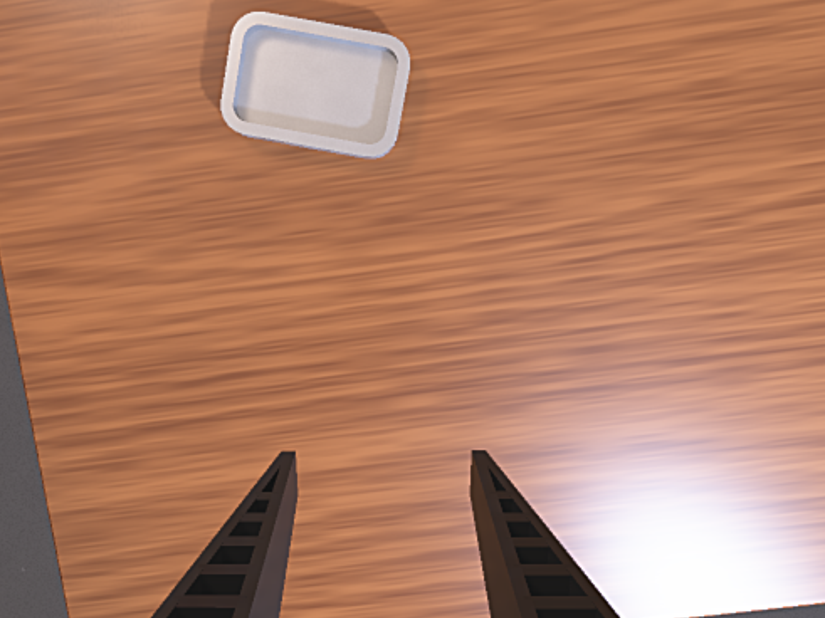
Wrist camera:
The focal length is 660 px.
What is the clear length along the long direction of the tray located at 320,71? 68 mm
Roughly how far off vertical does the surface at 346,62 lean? 90 deg
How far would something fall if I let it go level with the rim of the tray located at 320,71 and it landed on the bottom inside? 8 mm
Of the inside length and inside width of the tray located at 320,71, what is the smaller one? 42 mm
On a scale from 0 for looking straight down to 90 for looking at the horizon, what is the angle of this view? 9 deg
